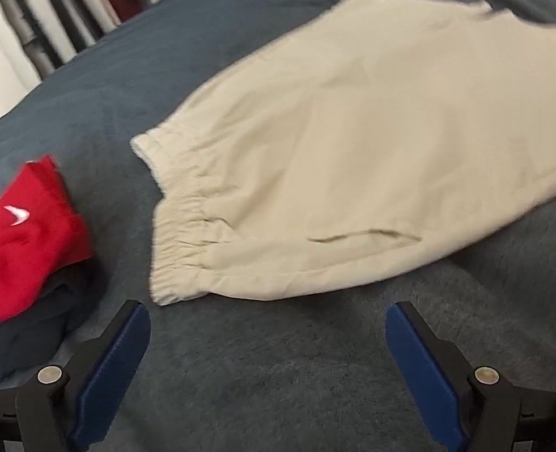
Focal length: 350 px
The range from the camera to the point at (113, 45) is 36.4 inches.
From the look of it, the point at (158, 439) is 5.2 inches from the camera.
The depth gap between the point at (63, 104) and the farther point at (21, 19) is 21.3 inches.
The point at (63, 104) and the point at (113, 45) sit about 15.5 inches from each other.
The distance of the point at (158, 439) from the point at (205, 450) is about 1.1 inches.
